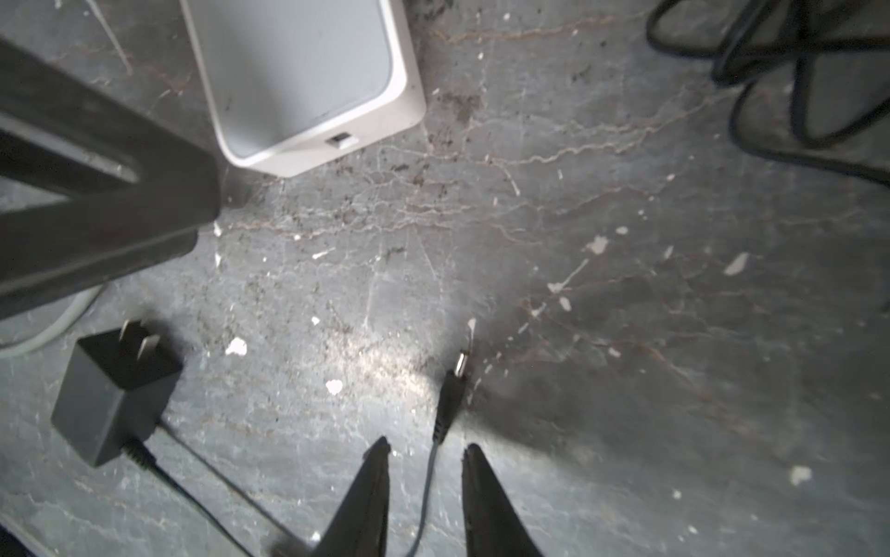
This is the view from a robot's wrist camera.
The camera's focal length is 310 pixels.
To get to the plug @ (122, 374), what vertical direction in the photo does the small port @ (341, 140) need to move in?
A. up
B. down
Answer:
B. down
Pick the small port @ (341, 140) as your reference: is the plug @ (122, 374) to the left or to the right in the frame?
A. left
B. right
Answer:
A. left
